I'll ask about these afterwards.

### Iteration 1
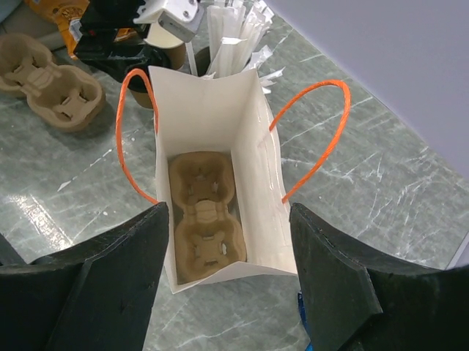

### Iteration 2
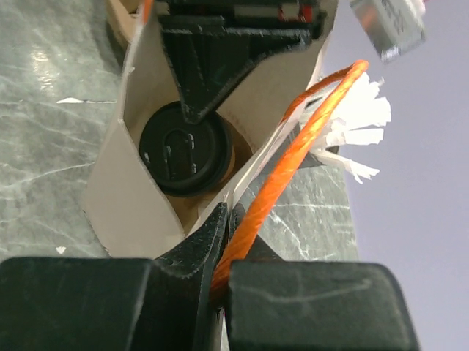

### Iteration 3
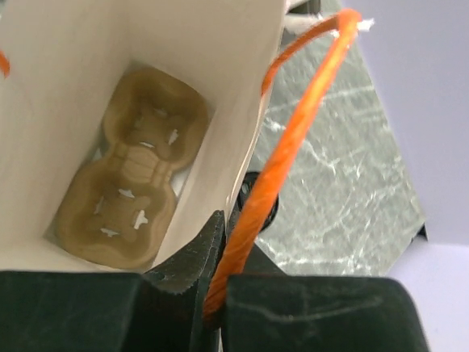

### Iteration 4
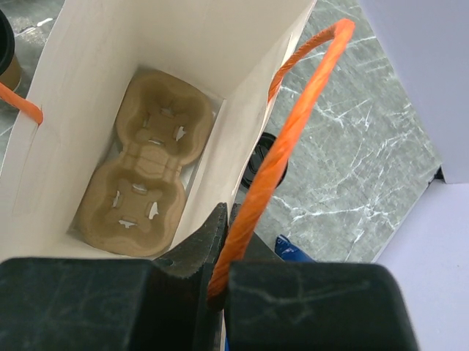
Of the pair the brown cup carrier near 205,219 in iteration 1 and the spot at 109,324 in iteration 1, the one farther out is the brown cup carrier near 205,219 in iteration 1.
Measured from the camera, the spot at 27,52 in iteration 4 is 32.8 cm away.
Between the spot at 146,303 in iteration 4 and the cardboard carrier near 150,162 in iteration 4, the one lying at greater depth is the cardboard carrier near 150,162 in iteration 4.
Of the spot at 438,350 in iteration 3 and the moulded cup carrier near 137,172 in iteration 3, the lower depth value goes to the moulded cup carrier near 137,172 in iteration 3.
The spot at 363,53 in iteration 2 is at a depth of 66.4 cm.
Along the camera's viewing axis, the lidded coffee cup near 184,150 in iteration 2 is 24.9 cm out.
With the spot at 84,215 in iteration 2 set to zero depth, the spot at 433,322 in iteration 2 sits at 28.3 cm.
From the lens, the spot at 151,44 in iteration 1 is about 49.6 cm away.
